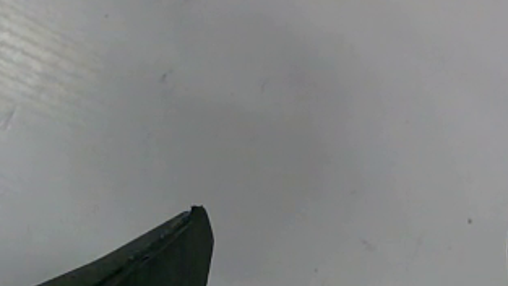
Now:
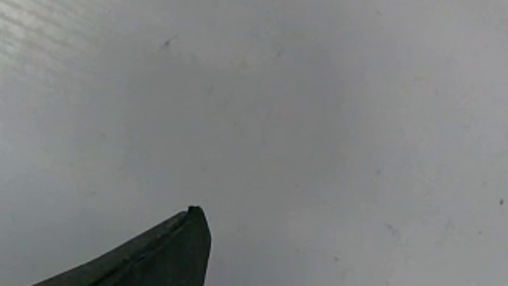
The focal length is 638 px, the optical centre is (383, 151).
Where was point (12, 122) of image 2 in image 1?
[28, 143]
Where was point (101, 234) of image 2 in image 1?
[104, 244]
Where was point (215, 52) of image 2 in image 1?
[206, 84]
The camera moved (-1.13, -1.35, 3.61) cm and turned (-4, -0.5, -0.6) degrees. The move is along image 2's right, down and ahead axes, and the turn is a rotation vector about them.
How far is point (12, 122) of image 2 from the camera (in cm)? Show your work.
Same point in image 1: (28, 143)
Lens distortion: too large to triangulate
Depth by eye: about 24.0 cm
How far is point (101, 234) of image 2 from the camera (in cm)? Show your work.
Same point in image 1: (104, 244)
Lens distortion: small
Without the rotation = (104, 244) rotated by (4, 0.5, 0.6) degrees = (112, 196)
Parallax in y = 196 - 234 = -38 px
Pixels from centre = 196 - 151 = 45 px
Depth = (focal length * move down - pixels from centre * move ahead) / parallax = (638 * (-1.35) - 45 * 3.61) / (-38) = (-861.3 - 162.45) / (-38) = -1023.75 / (-38) = 26.9 cm
